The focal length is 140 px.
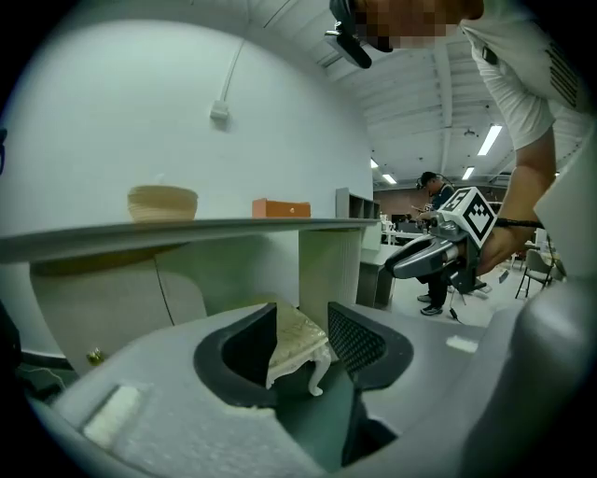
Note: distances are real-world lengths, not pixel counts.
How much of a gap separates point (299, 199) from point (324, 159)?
18.51 inches

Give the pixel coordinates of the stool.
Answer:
(299, 339)

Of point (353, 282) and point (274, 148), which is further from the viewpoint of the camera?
point (274, 148)

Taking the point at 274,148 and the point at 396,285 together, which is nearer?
the point at 274,148

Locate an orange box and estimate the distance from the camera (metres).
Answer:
[280, 208], 0.567 metres

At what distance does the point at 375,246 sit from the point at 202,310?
1.63 metres

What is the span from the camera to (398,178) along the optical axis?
4802 mm

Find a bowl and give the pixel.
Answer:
(163, 201)

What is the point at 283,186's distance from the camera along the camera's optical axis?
2.828 ft

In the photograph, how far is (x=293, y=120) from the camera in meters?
0.85

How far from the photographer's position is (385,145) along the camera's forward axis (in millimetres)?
2693

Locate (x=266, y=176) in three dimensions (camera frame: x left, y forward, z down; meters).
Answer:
(0.201, 0.776, -0.355)

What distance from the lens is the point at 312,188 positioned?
3.423ft

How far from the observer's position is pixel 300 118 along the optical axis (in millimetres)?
890

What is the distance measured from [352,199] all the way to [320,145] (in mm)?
602

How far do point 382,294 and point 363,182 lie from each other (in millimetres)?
1424

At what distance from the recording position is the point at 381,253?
1.31 m

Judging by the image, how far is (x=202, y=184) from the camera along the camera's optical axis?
56.1cm

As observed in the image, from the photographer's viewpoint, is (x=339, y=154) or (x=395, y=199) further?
(x=395, y=199)

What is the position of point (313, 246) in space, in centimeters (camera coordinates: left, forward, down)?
(-5.2, 55.4, 3.5)
